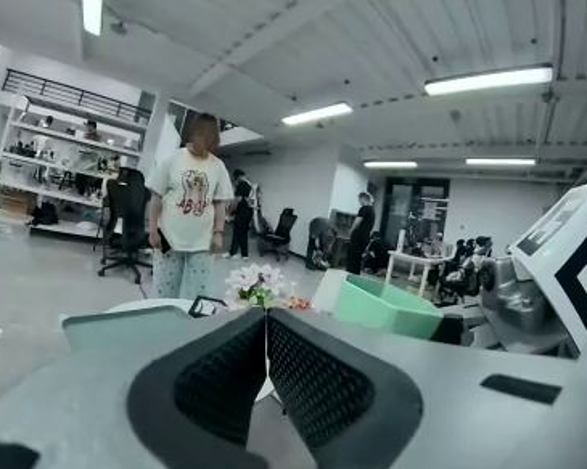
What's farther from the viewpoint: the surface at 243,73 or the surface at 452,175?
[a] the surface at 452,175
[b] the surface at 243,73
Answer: [a]
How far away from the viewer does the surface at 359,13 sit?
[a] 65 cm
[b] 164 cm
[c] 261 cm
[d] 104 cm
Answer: [b]
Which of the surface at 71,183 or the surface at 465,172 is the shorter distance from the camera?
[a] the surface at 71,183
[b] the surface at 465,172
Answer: [a]
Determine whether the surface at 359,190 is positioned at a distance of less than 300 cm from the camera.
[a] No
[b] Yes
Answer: [a]
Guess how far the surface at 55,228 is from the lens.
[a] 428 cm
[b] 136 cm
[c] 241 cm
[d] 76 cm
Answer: [c]
